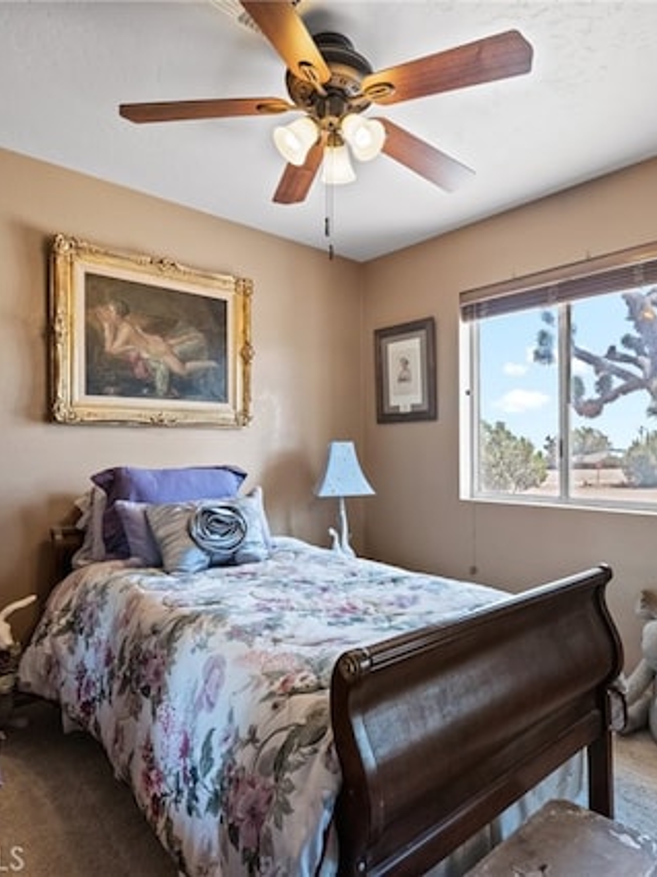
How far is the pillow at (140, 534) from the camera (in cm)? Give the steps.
Opposite edges: (130, 501), (144, 565)
Actual size: about 28.2 cm
Size in the image = sqrt((144 - 130)^2 + (565 - 501)^2) = 66 px
Focal length: about 570 px
Depth = focal length * actual size / size in the image = 570 * 28.2 / 66 = 243.5 cm
